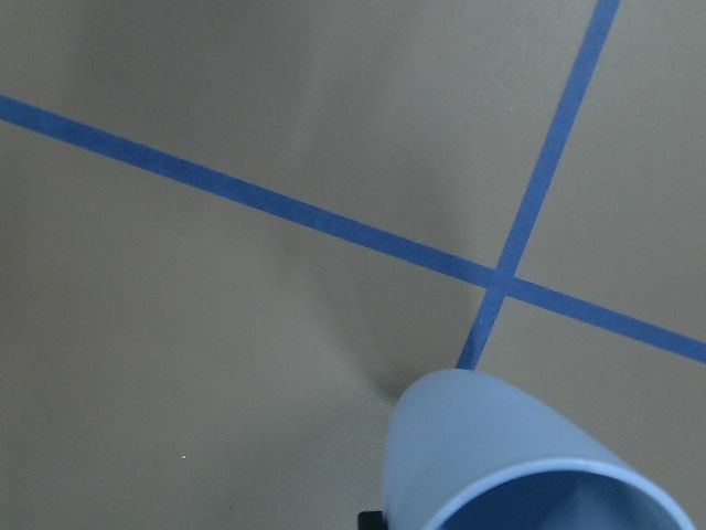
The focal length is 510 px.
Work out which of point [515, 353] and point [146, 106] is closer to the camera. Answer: point [146, 106]
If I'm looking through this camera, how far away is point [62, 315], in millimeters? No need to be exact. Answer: 234
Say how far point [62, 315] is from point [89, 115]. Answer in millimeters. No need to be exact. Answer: 90
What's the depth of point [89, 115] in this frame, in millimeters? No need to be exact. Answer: 219
